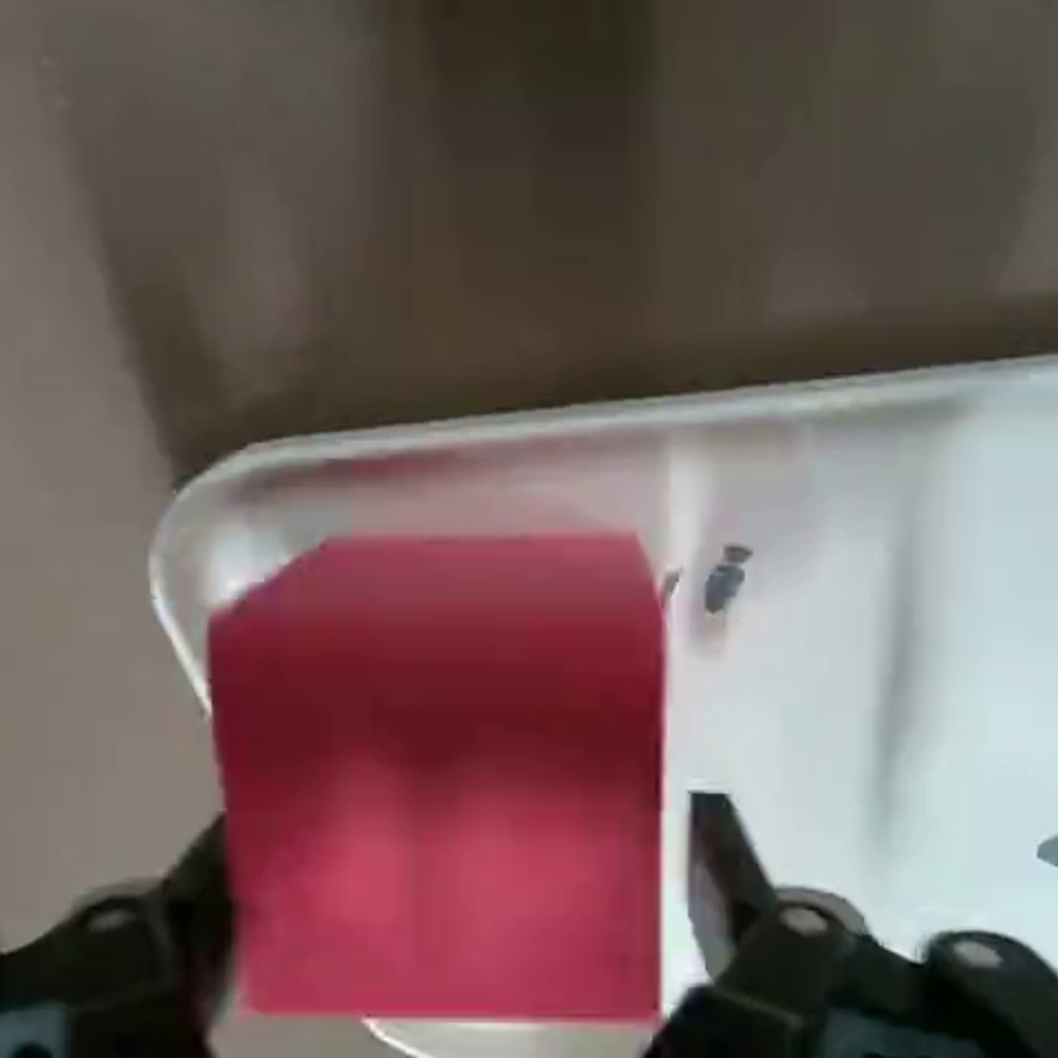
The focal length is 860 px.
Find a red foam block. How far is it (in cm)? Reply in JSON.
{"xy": [441, 763], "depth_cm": 11.0}
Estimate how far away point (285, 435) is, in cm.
15.6
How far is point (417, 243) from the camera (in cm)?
13.6
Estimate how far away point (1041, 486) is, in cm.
15.5
